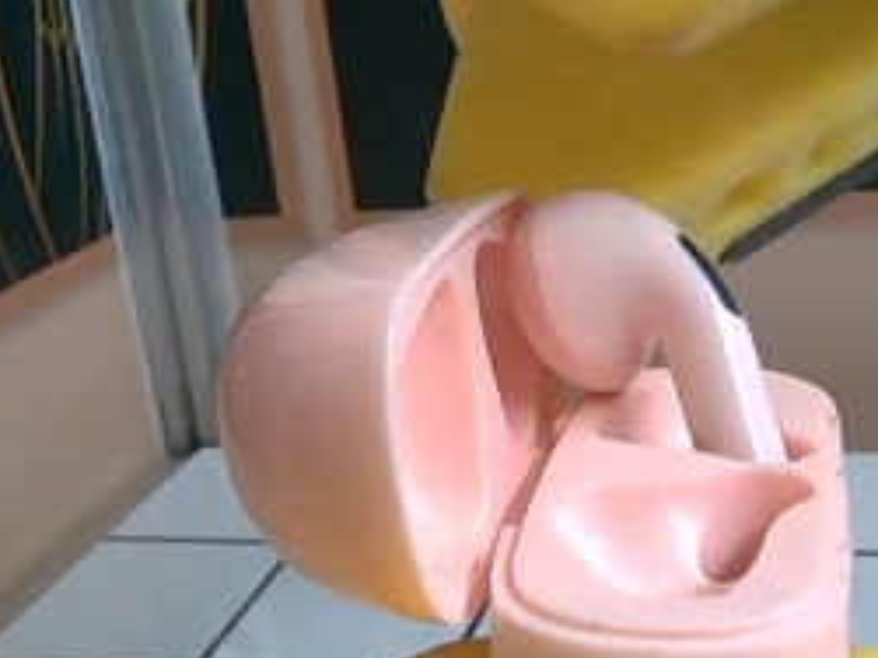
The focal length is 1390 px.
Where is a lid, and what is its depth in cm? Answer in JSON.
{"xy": [386, 397], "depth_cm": 8.1}
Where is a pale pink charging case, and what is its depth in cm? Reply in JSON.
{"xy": [666, 582], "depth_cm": 8.2}
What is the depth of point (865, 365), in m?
0.711
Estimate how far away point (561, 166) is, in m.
0.119
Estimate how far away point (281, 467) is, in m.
0.085
